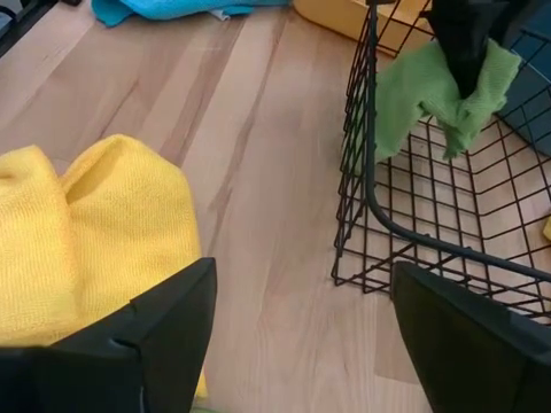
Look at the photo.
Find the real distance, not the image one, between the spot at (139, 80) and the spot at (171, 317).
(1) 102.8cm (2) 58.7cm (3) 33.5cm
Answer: (3) 33.5cm
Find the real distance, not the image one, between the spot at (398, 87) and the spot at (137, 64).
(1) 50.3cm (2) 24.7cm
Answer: (2) 24.7cm
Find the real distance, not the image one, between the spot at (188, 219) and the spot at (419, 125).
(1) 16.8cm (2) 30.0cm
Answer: (2) 30.0cm
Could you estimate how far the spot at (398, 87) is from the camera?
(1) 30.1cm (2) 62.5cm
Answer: (1) 30.1cm
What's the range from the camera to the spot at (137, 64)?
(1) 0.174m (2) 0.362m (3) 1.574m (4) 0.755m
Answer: (2) 0.362m
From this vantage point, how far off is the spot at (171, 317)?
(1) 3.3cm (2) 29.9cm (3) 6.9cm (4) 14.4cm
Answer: (3) 6.9cm
